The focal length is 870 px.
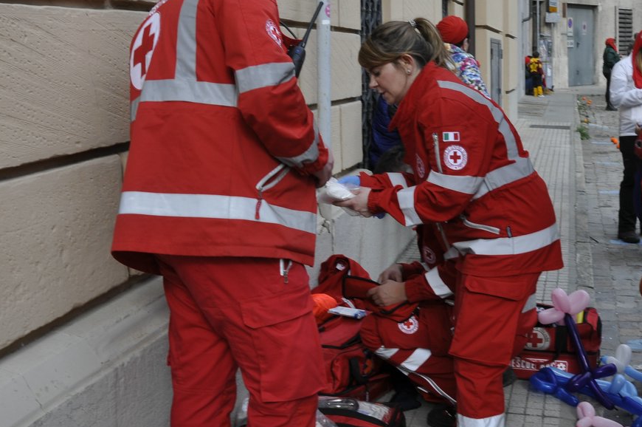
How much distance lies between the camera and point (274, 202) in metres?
2.56

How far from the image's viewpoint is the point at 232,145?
2.48 m

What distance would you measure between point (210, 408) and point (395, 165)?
219 centimetres

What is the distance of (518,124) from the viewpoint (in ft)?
55.6

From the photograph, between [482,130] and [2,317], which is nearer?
[2,317]

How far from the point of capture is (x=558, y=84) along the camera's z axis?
108 feet

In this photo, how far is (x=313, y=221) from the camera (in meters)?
2.68

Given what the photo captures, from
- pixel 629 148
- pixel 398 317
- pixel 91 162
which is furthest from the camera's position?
pixel 629 148

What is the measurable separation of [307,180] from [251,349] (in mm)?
547

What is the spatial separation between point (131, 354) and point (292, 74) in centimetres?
109

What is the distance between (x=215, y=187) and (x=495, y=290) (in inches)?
49.6

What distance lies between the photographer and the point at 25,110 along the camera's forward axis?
251cm

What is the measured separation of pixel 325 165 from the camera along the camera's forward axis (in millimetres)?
2681

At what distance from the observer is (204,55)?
2463 millimetres

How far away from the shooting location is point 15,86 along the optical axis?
246 cm

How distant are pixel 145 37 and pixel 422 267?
2103 millimetres

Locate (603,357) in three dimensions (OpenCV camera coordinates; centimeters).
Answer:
(149, 76, 468)

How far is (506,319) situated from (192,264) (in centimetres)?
131

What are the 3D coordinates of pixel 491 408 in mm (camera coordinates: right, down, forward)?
(622, 712, 3243)

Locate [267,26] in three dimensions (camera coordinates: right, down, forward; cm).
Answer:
(-15, -53, 244)

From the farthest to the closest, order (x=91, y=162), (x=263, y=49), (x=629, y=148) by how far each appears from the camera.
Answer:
(x=629, y=148)
(x=91, y=162)
(x=263, y=49)

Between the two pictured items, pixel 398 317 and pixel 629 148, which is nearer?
pixel 398 317

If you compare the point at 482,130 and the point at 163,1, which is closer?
the point at 163,1
